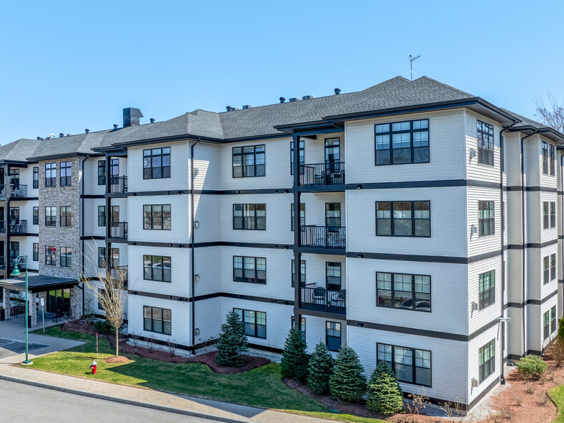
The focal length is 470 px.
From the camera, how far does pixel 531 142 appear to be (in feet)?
76.3

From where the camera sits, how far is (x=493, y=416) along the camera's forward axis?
1613cm

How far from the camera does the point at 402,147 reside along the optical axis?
17.7m

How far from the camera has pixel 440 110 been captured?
16.9m

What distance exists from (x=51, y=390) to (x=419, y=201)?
16.0 m

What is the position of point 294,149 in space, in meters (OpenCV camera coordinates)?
(0.54, -2.76, 20.81)

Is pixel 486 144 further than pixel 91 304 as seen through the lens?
No

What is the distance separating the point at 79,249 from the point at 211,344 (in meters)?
11.9

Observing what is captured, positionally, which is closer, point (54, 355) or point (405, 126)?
point (405, 126)

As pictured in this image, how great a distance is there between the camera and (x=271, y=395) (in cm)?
1808

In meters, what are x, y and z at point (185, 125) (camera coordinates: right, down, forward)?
(-5.05, -4.48, 24.04)

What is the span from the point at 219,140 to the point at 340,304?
10168mm

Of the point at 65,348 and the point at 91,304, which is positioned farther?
the point at 91,304

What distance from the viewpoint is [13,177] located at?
115ft

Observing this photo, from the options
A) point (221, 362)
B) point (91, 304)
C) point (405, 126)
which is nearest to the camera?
point (405, 126)

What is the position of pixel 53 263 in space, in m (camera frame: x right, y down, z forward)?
(-15.58, 3.56, 31.10)

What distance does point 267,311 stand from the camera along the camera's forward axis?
77.3 feet

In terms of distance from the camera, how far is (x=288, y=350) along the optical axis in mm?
20105

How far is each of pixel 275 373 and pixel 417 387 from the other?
6.12m

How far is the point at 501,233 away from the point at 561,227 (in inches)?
403

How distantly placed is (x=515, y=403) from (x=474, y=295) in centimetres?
433

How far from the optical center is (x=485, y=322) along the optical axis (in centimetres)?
1821

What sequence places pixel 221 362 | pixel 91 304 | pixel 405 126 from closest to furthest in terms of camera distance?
1. pixel 405 126
2. pixel 221 362
3. pixel 91 304
